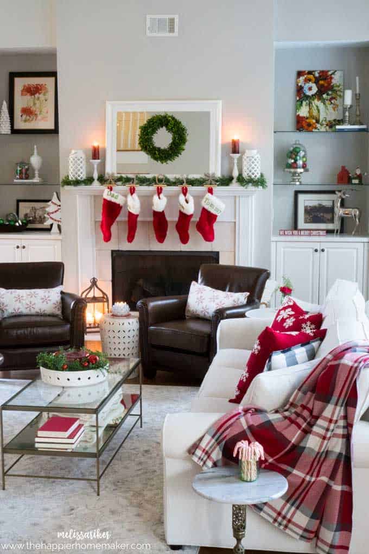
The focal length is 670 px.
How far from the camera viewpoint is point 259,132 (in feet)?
19.3

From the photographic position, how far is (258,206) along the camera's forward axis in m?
5.99

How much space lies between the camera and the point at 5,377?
195 inches

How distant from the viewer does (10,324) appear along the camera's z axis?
15.6ft

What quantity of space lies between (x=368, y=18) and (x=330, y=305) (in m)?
3.64

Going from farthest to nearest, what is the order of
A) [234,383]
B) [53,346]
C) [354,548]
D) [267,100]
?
[267,100]
[53,346]
[234,383]
[354,548]

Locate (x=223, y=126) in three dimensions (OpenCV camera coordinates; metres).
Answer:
(0.34, -1.32, 5.88)

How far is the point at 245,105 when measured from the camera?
230 inches

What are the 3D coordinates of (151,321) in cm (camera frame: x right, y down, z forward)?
(-24, 31, 479)

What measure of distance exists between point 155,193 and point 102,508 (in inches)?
137

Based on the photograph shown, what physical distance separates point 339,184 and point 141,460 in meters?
3.88

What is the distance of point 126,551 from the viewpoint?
8.45ft

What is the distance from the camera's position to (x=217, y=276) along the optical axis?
508cm

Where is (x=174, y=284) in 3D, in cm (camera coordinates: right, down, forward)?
(-9, 7, 613)

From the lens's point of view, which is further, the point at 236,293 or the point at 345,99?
the point at 345,99

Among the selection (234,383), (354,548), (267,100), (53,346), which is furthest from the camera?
(267,100)

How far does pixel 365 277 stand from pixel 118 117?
262 centimetres

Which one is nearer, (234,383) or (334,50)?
(234,383)

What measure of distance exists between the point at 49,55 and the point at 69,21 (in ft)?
2.31

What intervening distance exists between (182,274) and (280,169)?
4.74 feet

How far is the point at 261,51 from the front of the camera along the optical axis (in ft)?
19.0

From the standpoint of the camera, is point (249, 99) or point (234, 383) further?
point (249, 99)

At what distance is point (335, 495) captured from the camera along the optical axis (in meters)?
2.27
